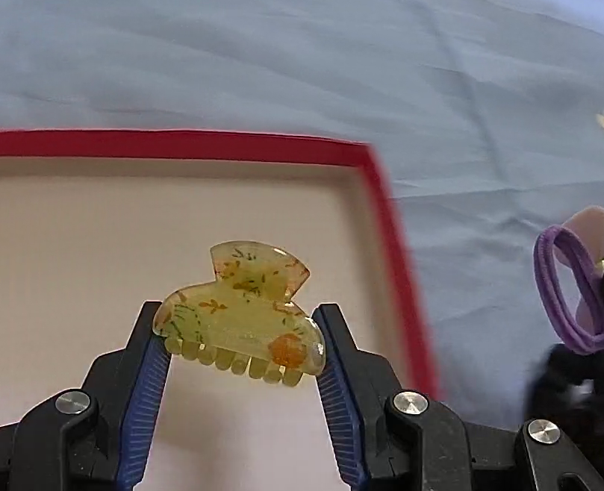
Operator: I wonder if the surface at (355, 396) is further away from the camera than the surface at (51, 61). (yes/no)
Robot: no
Operator: What's the depth to the surface at (83, 124)?
Robot: 0.212 m
Operator: I'm wondering how far the surface at (355, 396) is from the surface at (294, 168).
Robot: 0.151 m
